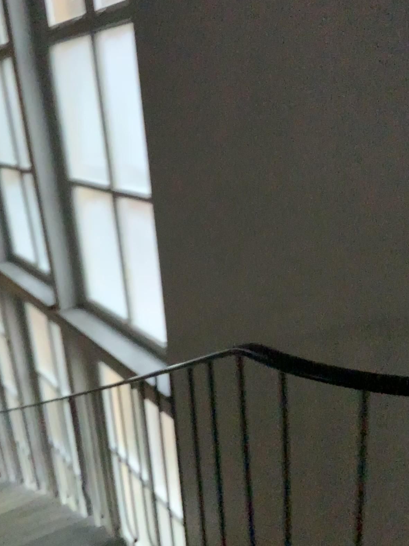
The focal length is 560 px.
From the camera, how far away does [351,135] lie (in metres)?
1.40

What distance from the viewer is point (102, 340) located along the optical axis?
3474 millimetres

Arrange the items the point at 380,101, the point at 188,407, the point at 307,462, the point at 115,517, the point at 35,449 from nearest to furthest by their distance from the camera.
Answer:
the point at 380,101 < the point at 307,462 < the point at 188,407 < the point at 115,517 < the point at 35,449

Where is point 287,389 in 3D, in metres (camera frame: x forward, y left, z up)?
(1.86, -0.28, -0.39)

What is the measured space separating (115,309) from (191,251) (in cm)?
146

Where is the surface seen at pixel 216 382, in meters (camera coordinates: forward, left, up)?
(2.15, -0.05, -0.42)

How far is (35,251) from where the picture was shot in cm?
397

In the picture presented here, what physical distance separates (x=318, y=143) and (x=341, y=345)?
575mm

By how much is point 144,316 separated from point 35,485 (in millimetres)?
2561

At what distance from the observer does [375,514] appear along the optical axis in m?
1.67

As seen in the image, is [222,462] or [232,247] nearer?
[232,247]

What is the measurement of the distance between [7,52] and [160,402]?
2.70m

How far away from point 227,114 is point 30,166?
2323mm

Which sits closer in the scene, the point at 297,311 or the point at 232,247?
the point at 297,311

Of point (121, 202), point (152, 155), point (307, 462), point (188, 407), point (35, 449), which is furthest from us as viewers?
point (35, 449)

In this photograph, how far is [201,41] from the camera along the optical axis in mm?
1806

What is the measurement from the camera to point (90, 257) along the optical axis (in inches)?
147

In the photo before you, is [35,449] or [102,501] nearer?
[102,501]

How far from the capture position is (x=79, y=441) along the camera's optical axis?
11.6 feet

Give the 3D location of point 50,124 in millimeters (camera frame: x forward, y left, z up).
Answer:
(3575, 990, 955)

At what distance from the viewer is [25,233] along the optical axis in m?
4.06

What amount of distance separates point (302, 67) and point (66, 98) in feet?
7.62

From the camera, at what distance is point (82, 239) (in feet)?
12.4
